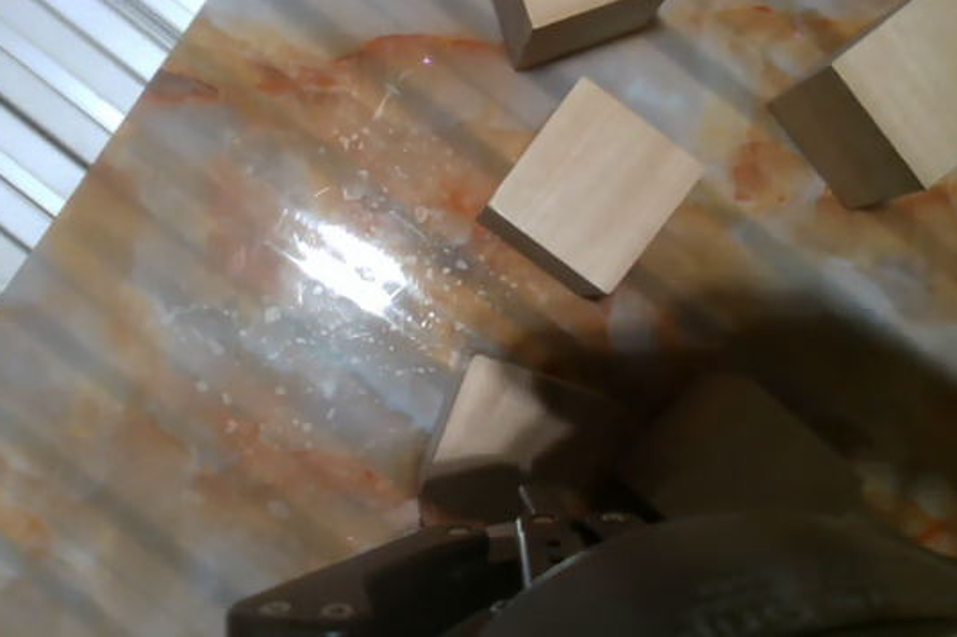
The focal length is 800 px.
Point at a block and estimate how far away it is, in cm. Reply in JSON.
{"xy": [595, 188], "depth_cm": 30.6}
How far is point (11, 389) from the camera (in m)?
0.366
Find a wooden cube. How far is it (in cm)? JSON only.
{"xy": [556, 24], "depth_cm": 31.2}
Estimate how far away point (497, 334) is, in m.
0.365
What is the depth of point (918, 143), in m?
0.307
